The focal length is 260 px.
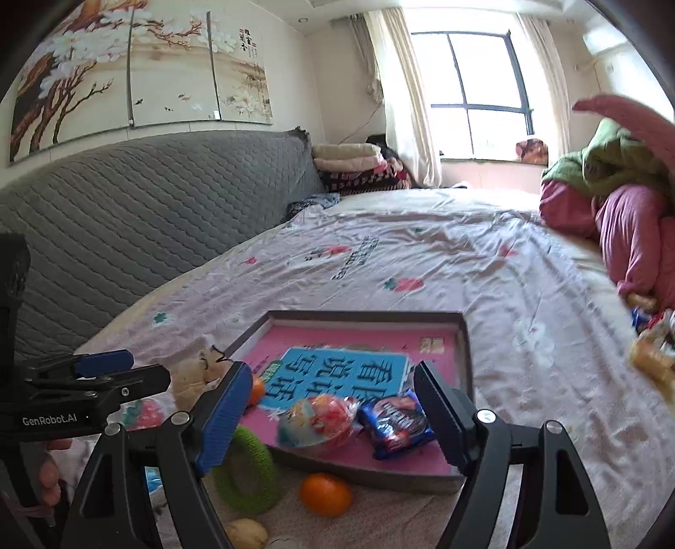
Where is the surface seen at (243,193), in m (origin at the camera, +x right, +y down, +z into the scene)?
(-0.438, -0.487, 1.115)

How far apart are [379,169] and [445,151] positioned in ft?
4.82

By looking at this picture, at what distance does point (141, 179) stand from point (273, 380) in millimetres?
852

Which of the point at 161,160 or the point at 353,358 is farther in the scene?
the point at 161,160

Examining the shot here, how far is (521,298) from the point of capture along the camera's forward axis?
0.35m

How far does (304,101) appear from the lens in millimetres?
2036

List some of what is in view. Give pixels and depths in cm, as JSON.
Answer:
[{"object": "toy egg", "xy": [317, 420], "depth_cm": 18.2}, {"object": "tray", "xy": [363, 315], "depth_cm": 36.8}]

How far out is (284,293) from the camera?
52.4 centimetres

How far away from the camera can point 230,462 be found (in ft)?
0.61

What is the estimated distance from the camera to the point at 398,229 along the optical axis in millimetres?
736

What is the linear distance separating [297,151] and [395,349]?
1.70m

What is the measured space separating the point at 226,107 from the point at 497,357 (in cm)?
177.6

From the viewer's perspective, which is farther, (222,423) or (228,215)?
(228,215)

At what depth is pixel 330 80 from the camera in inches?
84.70

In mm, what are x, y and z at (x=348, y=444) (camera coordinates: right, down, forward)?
(12, 133, 206)

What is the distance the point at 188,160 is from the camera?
82.9cm

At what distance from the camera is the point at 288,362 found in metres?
0.34

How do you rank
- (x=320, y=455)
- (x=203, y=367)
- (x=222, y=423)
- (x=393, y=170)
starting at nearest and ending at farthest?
(x=222, y=423) < (x=320, y=455) < (x=203, y=367) < (x=393, y=170)
